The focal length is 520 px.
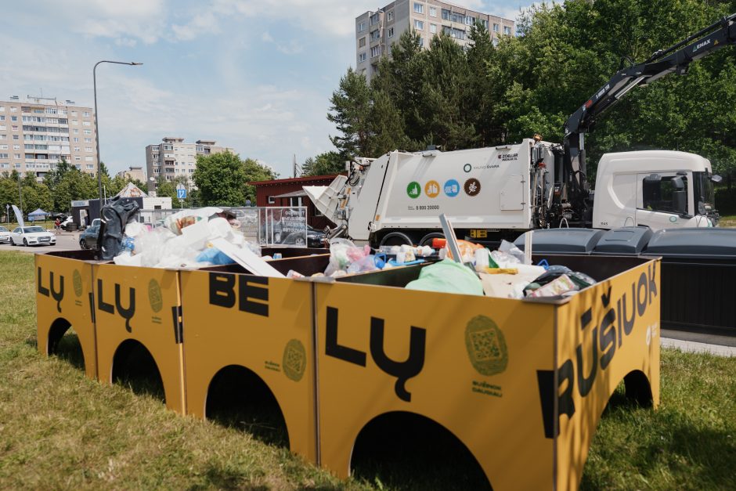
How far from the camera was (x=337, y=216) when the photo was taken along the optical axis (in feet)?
46.2

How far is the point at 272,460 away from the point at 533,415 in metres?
1.59

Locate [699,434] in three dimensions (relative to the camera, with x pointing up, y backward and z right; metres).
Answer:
(-1.12, -3.07, 1.98)

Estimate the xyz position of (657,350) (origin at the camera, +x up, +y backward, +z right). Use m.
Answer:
(-0.68, -3.35, 1.88)

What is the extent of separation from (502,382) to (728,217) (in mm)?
32138

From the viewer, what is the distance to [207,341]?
3279mm

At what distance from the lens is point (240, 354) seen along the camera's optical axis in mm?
3088

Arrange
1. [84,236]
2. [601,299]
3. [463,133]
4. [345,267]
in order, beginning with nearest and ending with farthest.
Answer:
[601,299] < [345,267] < [84,236] < [463,133]

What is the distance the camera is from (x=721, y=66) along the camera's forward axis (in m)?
24.4

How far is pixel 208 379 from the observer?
331cm

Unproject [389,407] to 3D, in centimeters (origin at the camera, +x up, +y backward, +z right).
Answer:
(-76, -241, 10)

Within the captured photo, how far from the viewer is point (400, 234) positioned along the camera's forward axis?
12.4m

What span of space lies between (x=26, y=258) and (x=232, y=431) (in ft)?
58.2

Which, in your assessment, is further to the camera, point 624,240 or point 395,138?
point 395,138

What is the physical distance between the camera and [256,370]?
119 inches

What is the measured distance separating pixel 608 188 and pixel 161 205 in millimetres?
37761

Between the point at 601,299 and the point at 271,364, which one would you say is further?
the point at 271,364

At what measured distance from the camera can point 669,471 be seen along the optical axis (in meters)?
2.70

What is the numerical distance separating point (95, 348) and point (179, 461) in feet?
5.87

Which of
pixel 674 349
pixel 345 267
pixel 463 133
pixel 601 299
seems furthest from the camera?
pixel 463 133

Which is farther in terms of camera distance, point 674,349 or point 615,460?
point 674,349

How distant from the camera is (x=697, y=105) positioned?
22.3 metres

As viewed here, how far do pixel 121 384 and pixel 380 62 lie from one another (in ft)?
118
